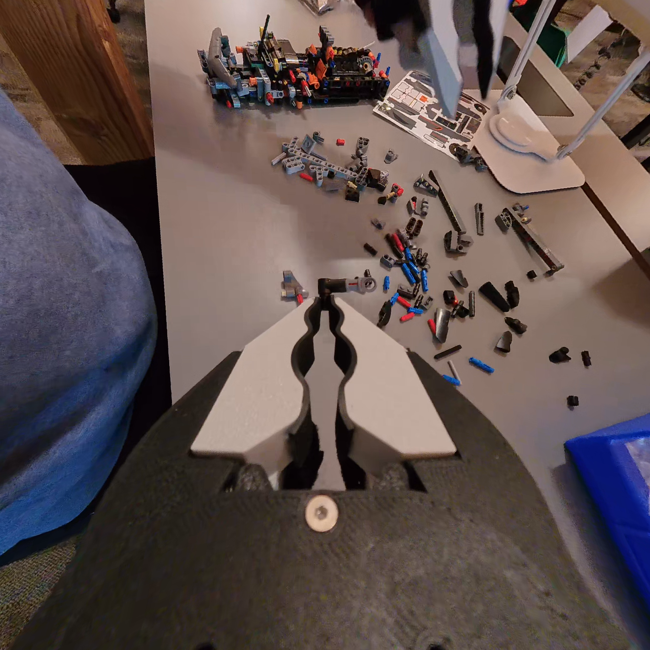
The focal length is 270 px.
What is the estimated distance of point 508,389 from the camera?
263mm

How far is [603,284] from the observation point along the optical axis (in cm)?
34.3

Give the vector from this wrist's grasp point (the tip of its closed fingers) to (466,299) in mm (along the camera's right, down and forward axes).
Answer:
(153, -13, 144)

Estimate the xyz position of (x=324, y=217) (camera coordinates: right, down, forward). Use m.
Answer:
(-0.001, -0.120, 0.305)

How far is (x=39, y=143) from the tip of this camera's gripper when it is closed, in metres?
0.272

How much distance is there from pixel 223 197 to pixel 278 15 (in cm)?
40.2

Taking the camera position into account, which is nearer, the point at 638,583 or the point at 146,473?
the point at 146,473

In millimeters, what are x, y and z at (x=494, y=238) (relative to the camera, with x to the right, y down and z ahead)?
(212, -108, 340)

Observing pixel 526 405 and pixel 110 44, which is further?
pixel 110 44

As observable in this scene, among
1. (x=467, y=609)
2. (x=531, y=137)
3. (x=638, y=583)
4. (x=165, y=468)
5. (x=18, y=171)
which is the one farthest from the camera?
(x=531, y=137)

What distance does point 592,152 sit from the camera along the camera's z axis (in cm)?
45.9

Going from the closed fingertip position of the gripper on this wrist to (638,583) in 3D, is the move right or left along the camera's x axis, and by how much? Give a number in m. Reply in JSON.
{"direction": "right", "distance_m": 0.232}

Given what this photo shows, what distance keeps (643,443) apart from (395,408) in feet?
0.886

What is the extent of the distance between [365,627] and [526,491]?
0.042 m

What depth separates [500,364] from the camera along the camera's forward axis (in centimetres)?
27.3

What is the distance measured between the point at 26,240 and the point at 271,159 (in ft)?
0.798

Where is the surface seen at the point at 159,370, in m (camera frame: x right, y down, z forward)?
(-0.180, 0.049, 0.298)

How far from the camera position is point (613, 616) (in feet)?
0.672

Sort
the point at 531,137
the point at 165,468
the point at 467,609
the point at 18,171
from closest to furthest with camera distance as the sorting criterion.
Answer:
1. the point at 467,609
2. the point at 165,468
3. the point at 18,171
4. the point at 531,137

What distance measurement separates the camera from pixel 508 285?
308mm

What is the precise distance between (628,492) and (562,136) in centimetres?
54.5

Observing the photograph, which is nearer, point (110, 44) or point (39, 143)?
point (39, 143)

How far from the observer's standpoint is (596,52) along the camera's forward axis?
2.540 metres

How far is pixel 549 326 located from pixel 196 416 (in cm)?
36.5

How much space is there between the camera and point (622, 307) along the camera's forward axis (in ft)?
1.094

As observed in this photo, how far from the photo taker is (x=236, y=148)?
0.321 metres

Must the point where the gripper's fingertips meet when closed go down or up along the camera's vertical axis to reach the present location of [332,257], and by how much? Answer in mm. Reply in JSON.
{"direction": "up", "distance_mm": 56}
